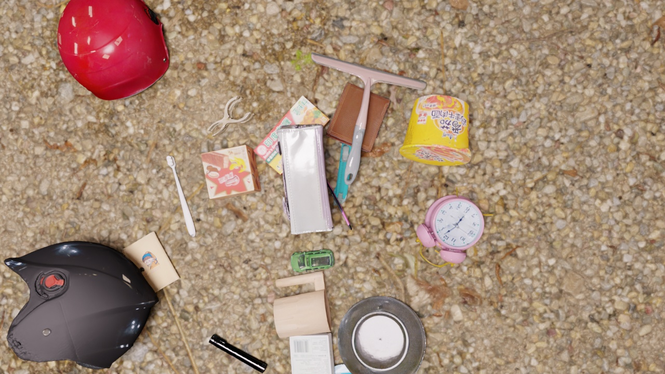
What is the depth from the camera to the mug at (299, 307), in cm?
96.7
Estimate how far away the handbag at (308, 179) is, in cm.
92.1
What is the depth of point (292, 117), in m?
0.986
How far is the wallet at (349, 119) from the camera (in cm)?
98.7
